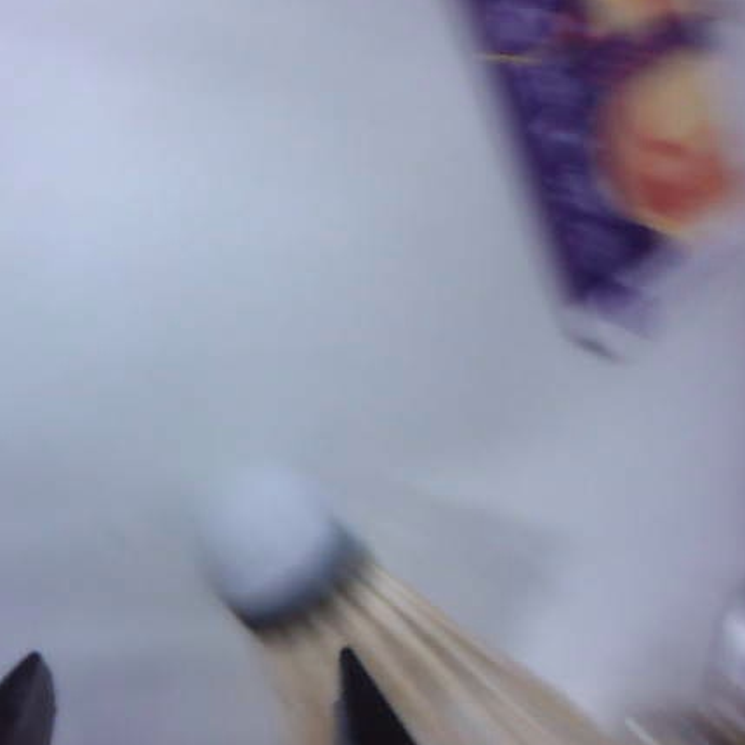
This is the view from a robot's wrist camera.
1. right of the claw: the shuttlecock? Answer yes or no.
Yes.
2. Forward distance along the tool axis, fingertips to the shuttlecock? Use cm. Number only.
5.3
